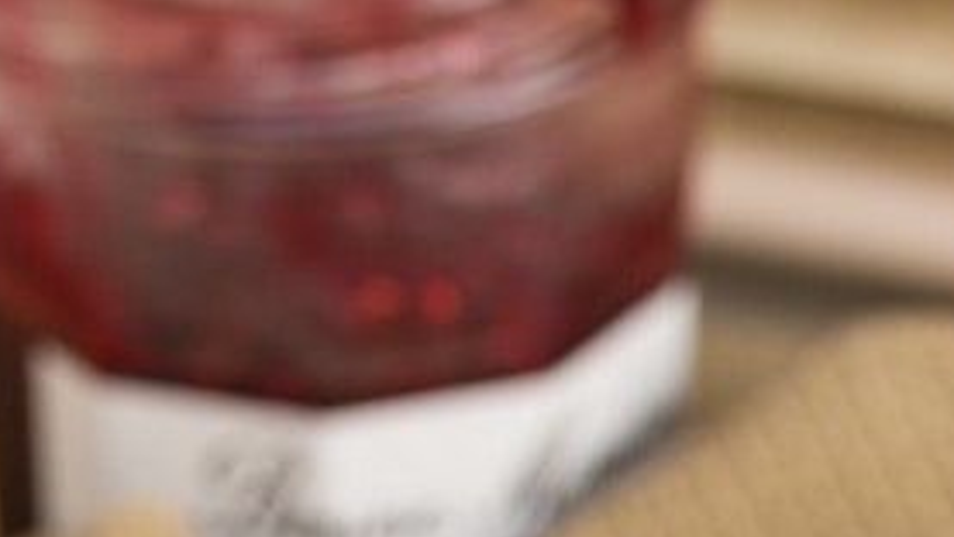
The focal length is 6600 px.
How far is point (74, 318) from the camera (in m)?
0.700
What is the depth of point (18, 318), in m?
0.708
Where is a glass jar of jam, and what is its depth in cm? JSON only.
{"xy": [308, 142], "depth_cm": 68.2}
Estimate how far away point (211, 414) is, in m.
0.693
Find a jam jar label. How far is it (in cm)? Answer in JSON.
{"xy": [356, 476], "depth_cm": 69.7}
